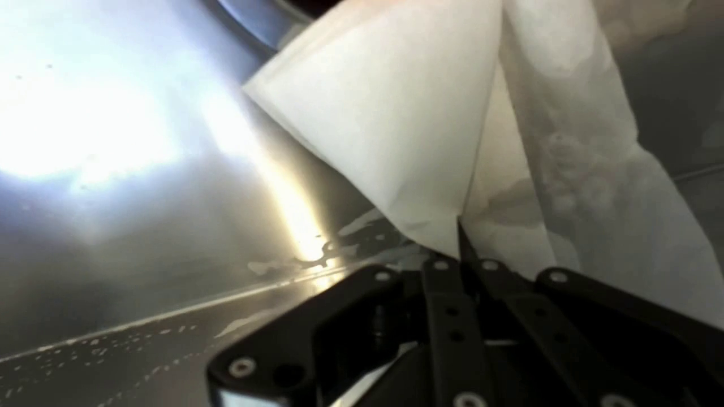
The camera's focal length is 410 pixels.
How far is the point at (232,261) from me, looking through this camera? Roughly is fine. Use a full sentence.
Relative to the camera, the point at (232,261) sits at a depth of 18 centimetres.
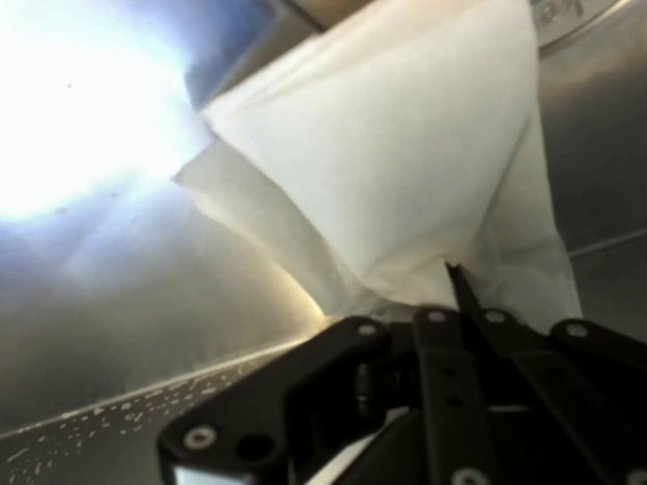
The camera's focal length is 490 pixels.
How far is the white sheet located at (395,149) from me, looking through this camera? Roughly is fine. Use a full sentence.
Relative to the camera, the white sheet located at (395,149) sits at a depth of 13 centimetres.
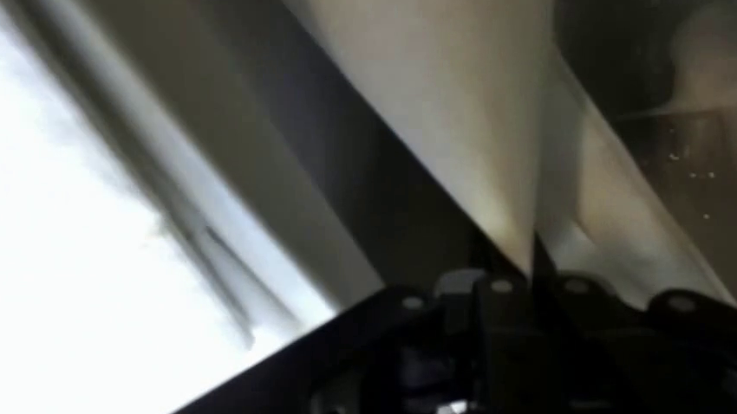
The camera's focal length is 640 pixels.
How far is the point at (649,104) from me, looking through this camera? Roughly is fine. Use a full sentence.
Relative to the camera, the point at (649,104) sits at a depth of 28 centimetres.
